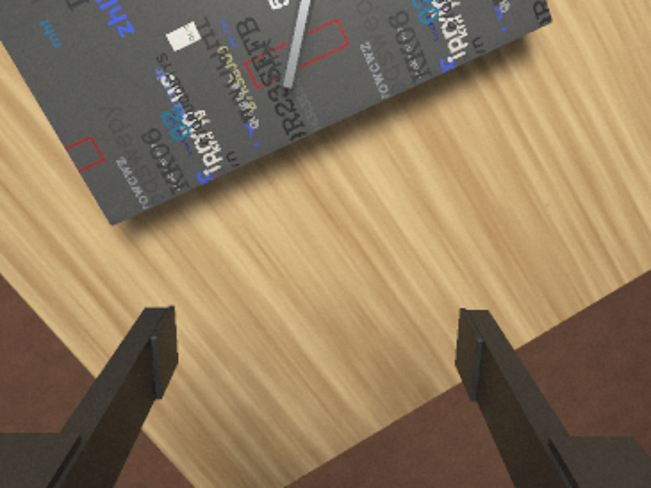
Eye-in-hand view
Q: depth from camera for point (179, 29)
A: 8.7 inches
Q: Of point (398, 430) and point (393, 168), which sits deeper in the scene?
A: point (398, 430)
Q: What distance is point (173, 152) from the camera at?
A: 9.4 inches
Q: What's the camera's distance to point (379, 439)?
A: 57.6 inches
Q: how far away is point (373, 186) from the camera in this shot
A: 10.8 inches
